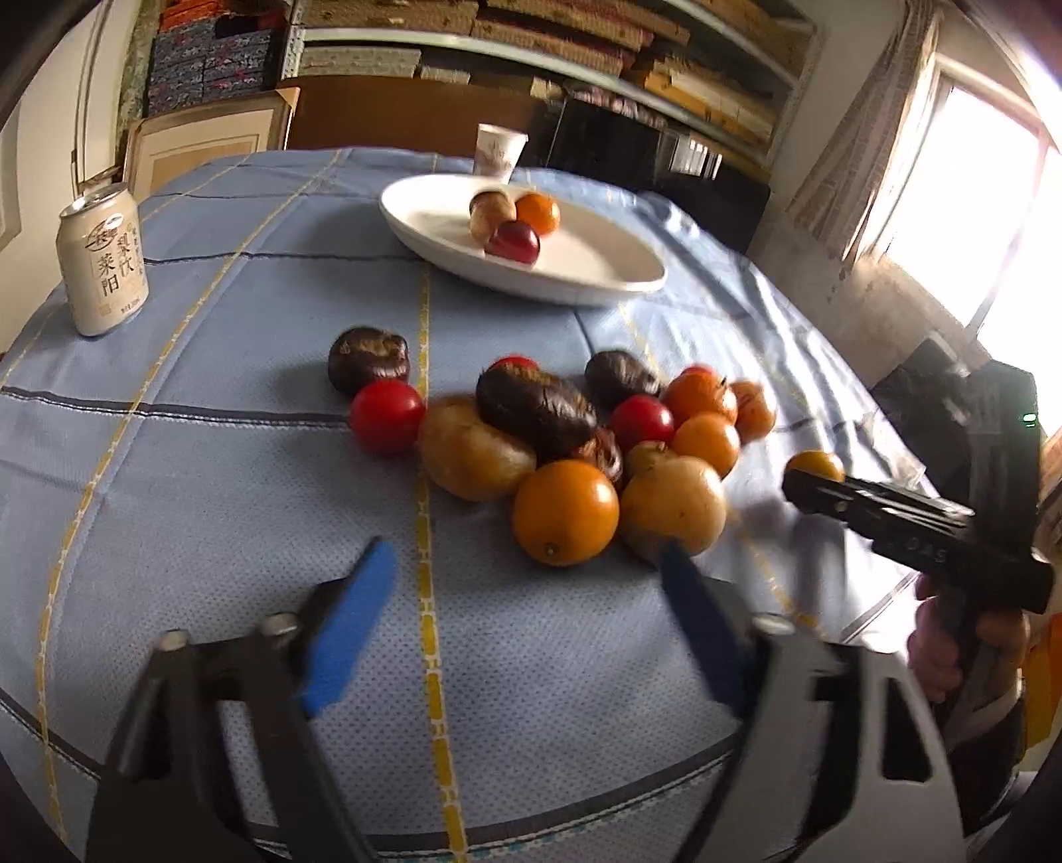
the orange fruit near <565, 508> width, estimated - 4 cm
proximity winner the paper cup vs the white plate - The white plate
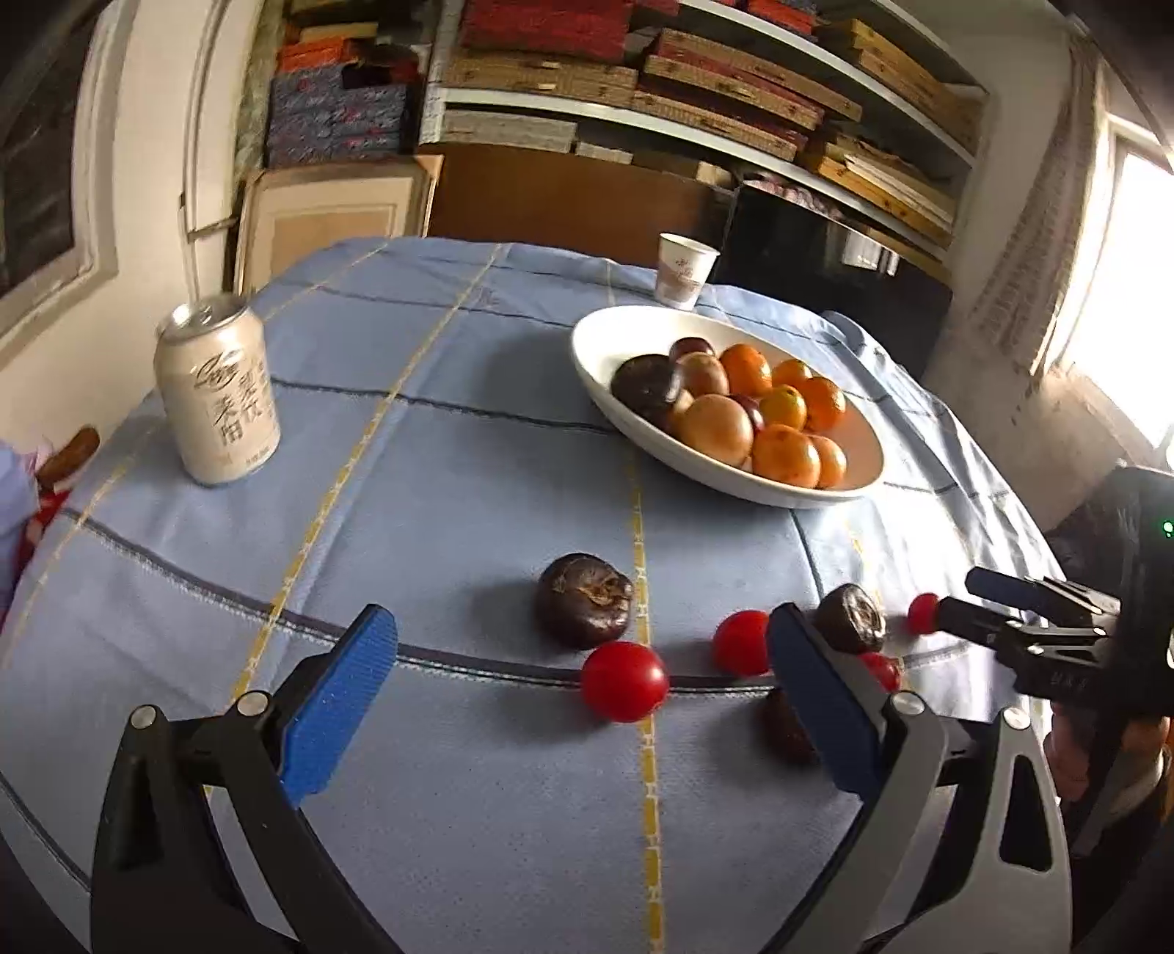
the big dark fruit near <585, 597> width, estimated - 4 cm
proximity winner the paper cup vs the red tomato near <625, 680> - The red tomato
